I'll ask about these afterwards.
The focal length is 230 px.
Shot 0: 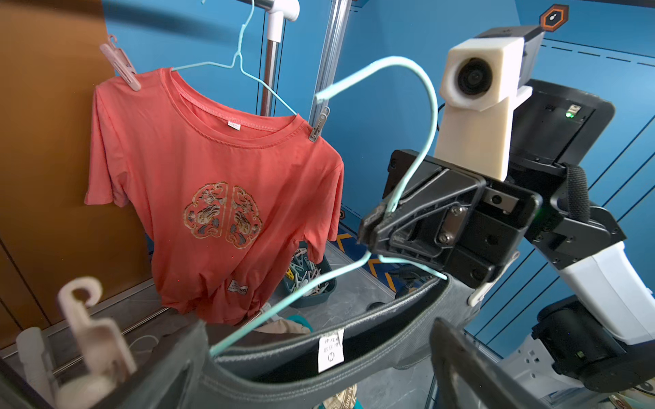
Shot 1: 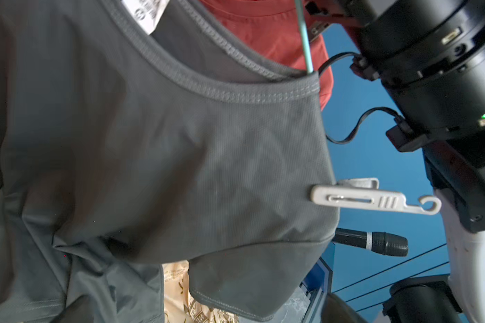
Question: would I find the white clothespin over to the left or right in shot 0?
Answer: left

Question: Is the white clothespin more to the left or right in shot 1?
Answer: right

